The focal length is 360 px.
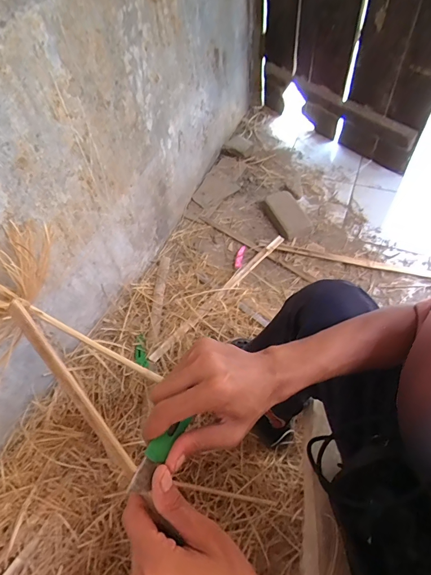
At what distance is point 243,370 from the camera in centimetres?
34.1

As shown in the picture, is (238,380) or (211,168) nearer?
(238,380)

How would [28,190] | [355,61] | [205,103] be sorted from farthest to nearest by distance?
[355,61] → [205,103] → [28,190]

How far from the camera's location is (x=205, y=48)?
127.6cm

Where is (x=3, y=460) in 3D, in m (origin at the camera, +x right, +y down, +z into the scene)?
(-0.474, 0.387, 0.808)

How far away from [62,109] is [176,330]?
59.3 centimetres

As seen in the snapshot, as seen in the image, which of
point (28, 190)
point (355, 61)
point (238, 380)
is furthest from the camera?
point (355, 61)

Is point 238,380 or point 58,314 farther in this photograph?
point 58,314

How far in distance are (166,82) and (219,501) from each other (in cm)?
114.6

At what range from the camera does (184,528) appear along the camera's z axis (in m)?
0.28

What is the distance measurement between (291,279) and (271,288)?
8.0cm

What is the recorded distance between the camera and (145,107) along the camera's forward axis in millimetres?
1012

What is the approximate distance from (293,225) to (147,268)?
0.54m

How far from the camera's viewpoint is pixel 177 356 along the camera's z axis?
97.3 cm

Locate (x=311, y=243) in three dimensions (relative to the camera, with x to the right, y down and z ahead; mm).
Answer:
(333, -152, 1258)

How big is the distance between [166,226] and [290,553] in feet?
3.34

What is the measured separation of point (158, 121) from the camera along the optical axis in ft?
3.57

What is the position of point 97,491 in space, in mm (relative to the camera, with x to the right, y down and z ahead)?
(-270, 468, 828)

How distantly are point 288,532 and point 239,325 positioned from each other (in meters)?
0.51

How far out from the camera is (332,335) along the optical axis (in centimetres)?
42.9

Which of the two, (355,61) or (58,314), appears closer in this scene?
(58,314)

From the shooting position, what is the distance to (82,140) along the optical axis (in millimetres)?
821

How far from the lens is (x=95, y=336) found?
1.00 meters
